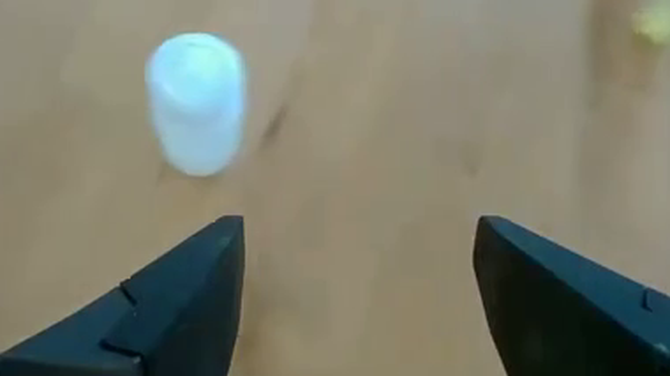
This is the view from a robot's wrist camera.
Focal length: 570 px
Measured across, the small whitish bottle at (196, 66) comes to three centimetres.
